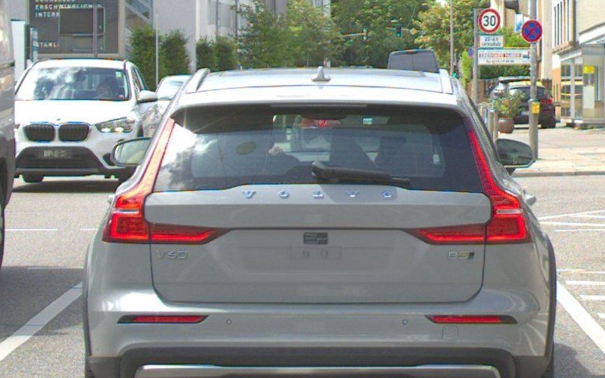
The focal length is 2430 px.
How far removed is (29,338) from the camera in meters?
13.5

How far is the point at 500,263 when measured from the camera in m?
8.70

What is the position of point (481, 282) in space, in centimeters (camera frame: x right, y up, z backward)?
(64, -33, -870)

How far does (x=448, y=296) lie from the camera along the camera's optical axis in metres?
8.68

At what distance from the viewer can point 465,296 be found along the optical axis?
28.5 feet

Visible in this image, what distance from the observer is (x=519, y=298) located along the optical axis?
8774mm

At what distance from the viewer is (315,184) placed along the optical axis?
1092cm

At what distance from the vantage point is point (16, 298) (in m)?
15.6

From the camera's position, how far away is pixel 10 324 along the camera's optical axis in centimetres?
1411

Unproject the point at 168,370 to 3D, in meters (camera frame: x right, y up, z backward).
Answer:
(-0.47, -0.64, -8.65)

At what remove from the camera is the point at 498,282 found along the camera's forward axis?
8.71 metres
